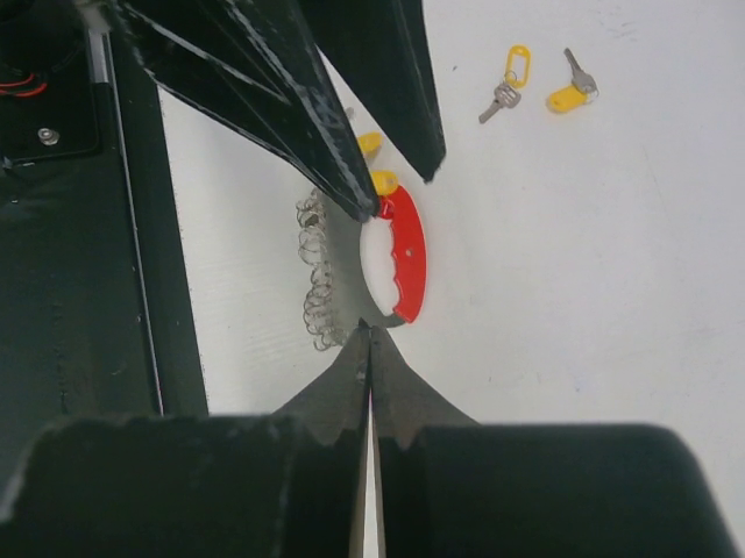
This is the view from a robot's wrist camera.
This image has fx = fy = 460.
Prompt: Give the straight-line distance between the silver key at (508, 98) and the tool tip. Tell me briefly.
Response: Approximately 37.2 centimeters.

Prompt: The red grip at (399, 209) — how far ahead of the fingertips along the approach axis? Tell me briefly.
Response: Around 21.8 centimeters to go.

Prompt: Work out how far left or right the red grip at (399, 209) is from the claw. Tell me briefly.
Response: 2.4 centimeters right, approximately.

